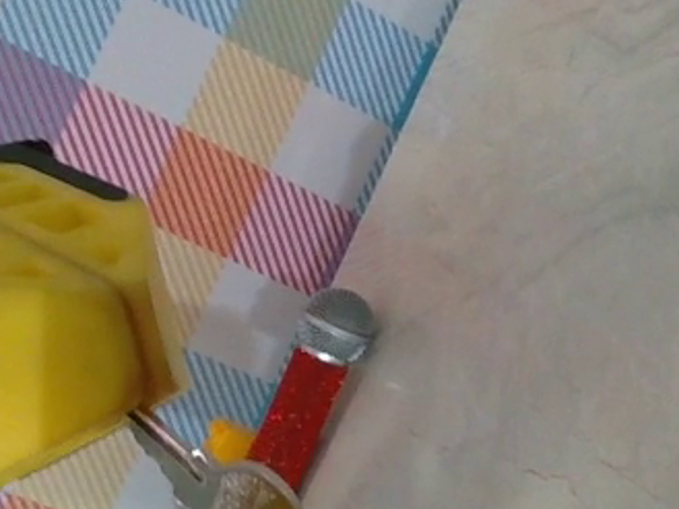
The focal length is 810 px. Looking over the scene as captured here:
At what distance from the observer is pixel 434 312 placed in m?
0.49

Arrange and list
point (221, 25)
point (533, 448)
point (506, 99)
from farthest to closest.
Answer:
point (221, 25), point (506, 99), point (533, 448)

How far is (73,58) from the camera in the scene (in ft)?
2.19

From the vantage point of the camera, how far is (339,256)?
75.5 cm

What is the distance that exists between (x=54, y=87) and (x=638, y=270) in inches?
19.92

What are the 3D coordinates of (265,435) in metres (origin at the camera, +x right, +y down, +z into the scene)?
(-0.051, 0.122, 0.545)

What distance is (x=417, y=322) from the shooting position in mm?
502

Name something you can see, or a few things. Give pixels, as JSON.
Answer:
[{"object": "key", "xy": [240, 507]}]

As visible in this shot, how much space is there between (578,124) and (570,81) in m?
0.04

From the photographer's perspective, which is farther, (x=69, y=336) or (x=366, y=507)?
(x=366, y=507)

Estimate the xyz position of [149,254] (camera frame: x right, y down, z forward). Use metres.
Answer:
(-0.026, 0.000, 0.109)

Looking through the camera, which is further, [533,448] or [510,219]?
[510,219]

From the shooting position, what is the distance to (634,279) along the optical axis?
34.2 centimetres

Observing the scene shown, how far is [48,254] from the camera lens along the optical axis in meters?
0.10

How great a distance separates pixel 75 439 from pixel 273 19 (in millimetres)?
664

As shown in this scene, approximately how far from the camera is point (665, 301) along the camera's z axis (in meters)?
0.32

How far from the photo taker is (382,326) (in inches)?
21.51

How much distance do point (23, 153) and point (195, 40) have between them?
582mm
